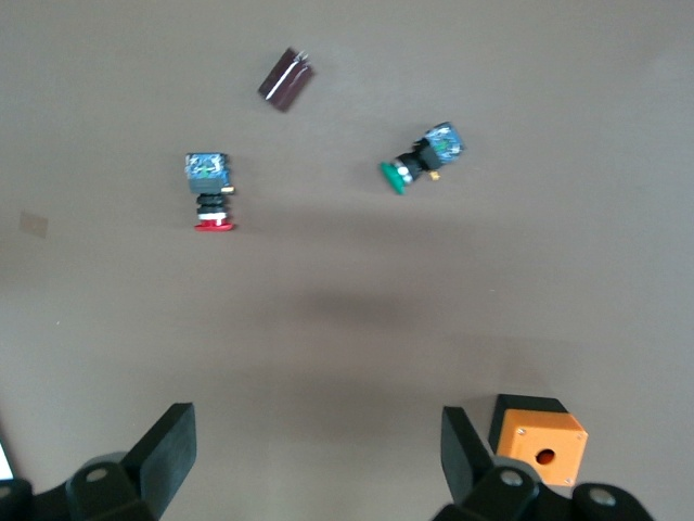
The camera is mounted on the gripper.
From the camera, how far is the spot at (598, 216) (cm)? -> Somewhere near 44.5 cm.
Estimate how far from the lens the spot at (73, 213) is. (Unit: cm) -> About 45.1 cm from the camera.
Camera-to-spot at (368, 408) range (cm)? -> I'd estimate 50.9 cm.
Say which is nearer to the lens: the spot at (104, 27) or the spot at (17, 435). -> Should be the spot at (104, 27).
The spot at (90, 312) is less than 70 cm from camera, true? Yes or no? -> Yes
Compute the depth of the spot at (63, 221) in camera coordinates. (Unit: cm) -> 45.4 cm or so.
